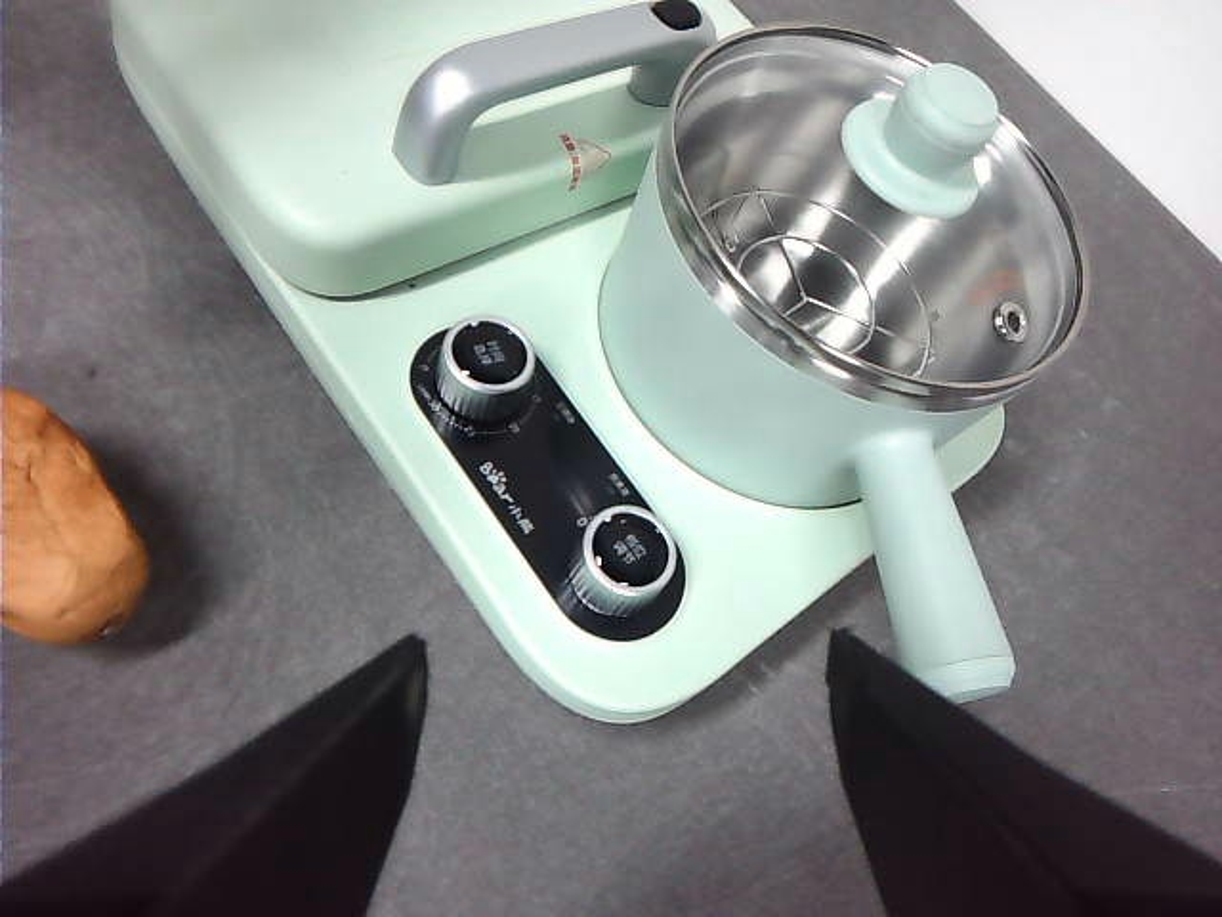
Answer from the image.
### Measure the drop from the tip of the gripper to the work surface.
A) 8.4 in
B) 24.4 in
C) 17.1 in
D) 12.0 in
A)

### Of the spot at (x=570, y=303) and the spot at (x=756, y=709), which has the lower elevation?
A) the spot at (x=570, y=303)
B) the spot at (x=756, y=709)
B)

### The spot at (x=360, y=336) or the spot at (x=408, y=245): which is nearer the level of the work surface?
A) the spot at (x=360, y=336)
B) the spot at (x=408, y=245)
A)

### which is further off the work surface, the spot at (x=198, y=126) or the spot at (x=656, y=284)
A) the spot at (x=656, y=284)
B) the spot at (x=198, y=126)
A)

